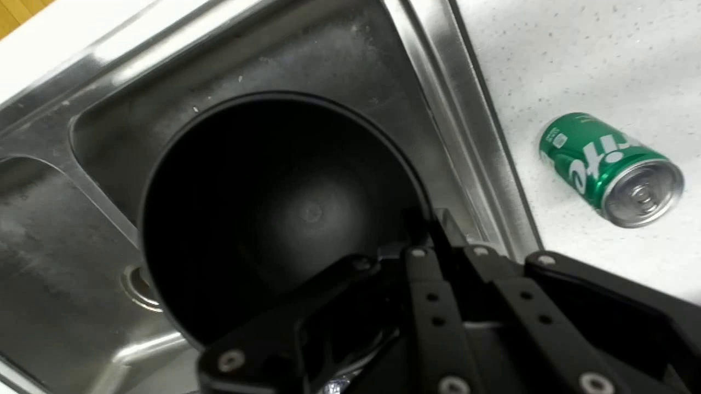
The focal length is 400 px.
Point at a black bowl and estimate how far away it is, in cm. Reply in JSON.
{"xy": [286, 187], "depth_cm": 21.7}
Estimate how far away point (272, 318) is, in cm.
9.8
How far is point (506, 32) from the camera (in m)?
0.326
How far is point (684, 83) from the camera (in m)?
0.334
